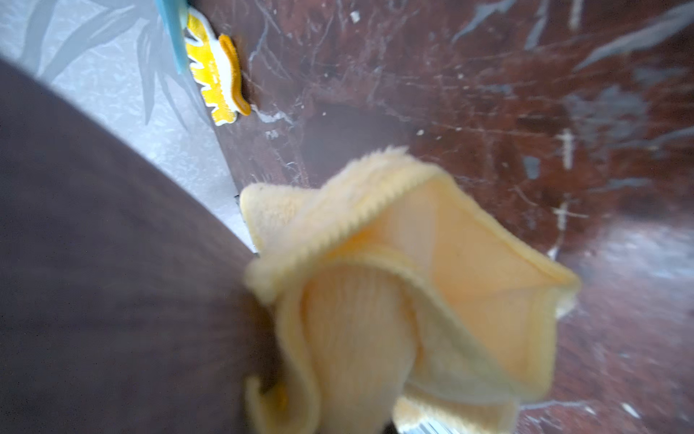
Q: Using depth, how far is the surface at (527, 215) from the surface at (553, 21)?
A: 6.2 centimeters
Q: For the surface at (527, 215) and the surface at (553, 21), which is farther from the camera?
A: The surface at (527, 215)
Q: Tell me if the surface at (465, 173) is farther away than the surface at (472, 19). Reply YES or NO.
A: YES
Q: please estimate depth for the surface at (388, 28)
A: 11.5 centimeters
